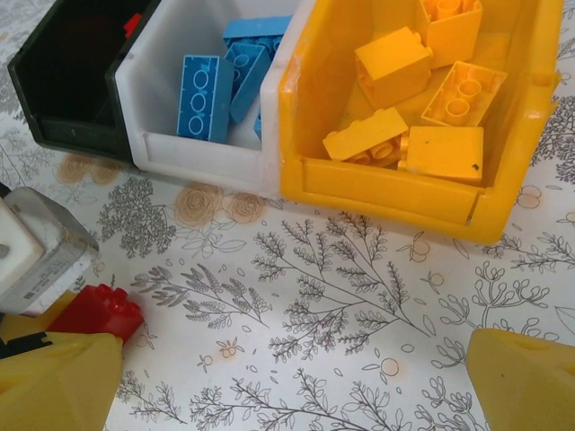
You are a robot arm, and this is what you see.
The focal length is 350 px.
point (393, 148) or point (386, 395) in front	Point (386, 395)
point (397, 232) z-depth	0.215 metres
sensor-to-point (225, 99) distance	0.253 metres
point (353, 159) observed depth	0.213 metres
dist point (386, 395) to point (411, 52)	0.204 metres
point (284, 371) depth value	0.201 metres
